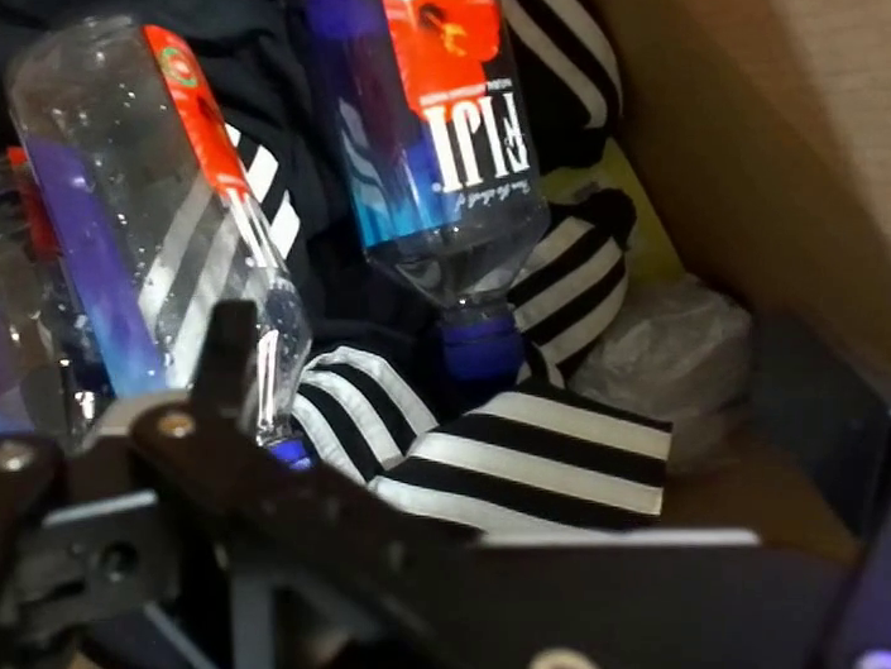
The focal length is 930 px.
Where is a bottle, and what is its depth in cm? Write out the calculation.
Location: (154, 213)
Endpoints: (76, 288), (262, 212)
Apparent size = sqrt((262 - 76)^2 + (288 - 212)^2) = 201 px
Real size: about 6.6 cm
Depth = focal length * real size / apparent size = 930 * 6.6 / 201 = 30.5 cm
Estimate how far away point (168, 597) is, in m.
0.12
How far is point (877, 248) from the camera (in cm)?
30.2
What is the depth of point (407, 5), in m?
0.32
